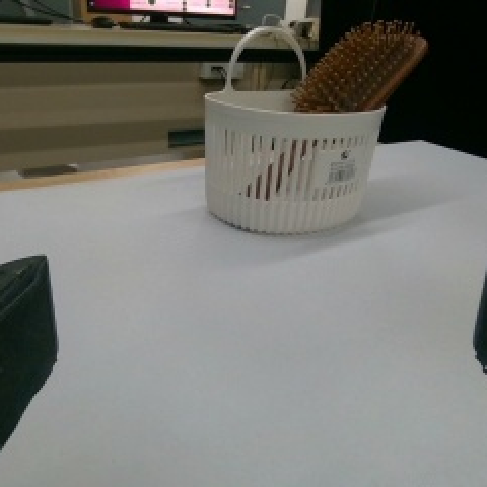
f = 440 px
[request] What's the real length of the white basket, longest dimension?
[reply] I'd put the white basket at 0.137 m.
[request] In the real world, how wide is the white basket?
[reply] It's about 0.097 m across.
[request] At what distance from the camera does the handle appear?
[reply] Roughly 0.390 m from the viewpoint.
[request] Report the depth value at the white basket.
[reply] 0.331 m.
